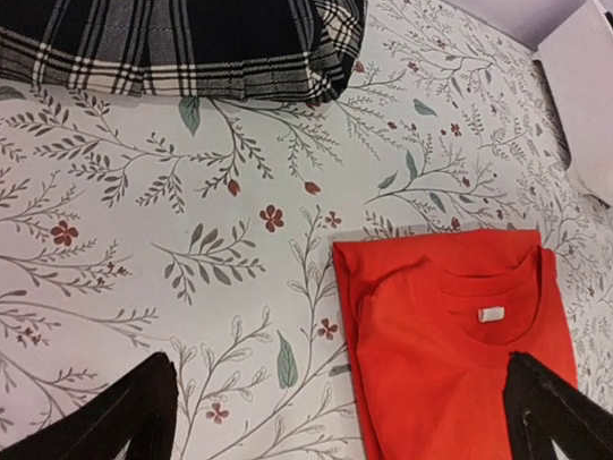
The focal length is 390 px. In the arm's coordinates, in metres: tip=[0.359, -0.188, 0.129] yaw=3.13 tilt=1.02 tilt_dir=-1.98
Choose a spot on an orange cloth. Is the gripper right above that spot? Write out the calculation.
Orange cloth: pixel (428, 364)
Going straight down, the gripper lands at: (217, 363)
Gap right in the image ≈ 0.133 m
Gap up in the image ≈ 0.002 m
Image right, in the arm's axes = (cos(yaw), sin(yaw)) = (cos(3.13), sin(3.13)) = (-1.000, 0.012)
Image up, in the arm's axes = (-sin(yaw), cos(yaw)) = (-0.012, -1.000)
Move = gap right * image right + gap up * image up = 0.133 * (-1.000, 0.012) + 0.002 * (-0.012, -1.000) = (-0.133, 0.000) m
Target = tip + move = (0.359, -0.188) + (-0.133, 0.000) = (0.226, -0.188) m
Distance to move = sqrt((-0.133)^2 + 0.000^2) = 0.133 m
Lined up (within 0.02 m)? 0.133 >= 0.02, so no
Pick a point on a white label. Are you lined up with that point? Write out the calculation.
White label: pixel (494, 313)
Going straight down, the gripper lands at: (217, 363)
Gap right in the image ≈ 0.223 m
Gap up in the image ≈ 0.039 m
Image right, in the arm's axes = (cos(yaw), sin(yaw)) = (cos(3.13), sin(3.13)) = (-1.000, 0.012)
Image up, in the arm's axes = (-sin(yaw), cos(yaw)) = (-0.012, -1.000)
Move = gap right * image right + gap up * image up = 0.223 * (-1.000, 0.012) + 0.039 * (-0.012, -1.000) = (-0.223, -0.036) m
Target = tip + move = (0.359, -0.188) + (-0.223, -0.036) = (0.136, -0.224) m
Distance to move = sqrt((-0.223)^2 + (-0.036)^2) = 0.226 m
Lined up (within 0.02 m)? 0.226 >= 0.02, so no
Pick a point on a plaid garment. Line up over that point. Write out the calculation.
Plaid garment: pixel (232, 7)
Going straight down, the gripper lands at: (217, 363)
Gap right in the image ≈ -0.035 m (as if seen from straight overhead; perspective puts the point's pixel right of the landing spot)
Gap up in the image ≈ 0.198 m
Image right, in the arm's axes = (cos(yaw), sin(yaw)) = (cos(3.13), sin(3.13)) = (-1.000, 0.012)
Image up, in the arm's axes = (-sin(yaw), cos(yaw)) = (-0.012, -1.000)
Move = gap right * image right + gap up * image up = -0.035 * (-1.000, 0.012) + 0.198 * (-0.012, -1.000) = (0.033, -0.198) m
Target = tip + move = (0.359, -0.188) + (0.033, -0.198) = (0.392, -0.386) m
Distance to move = sqrt(0.033^2 + (-0.198)^2) = 0.201 m
Lined up already (within 0.02 m)? 0.201 >= 0.02, so no
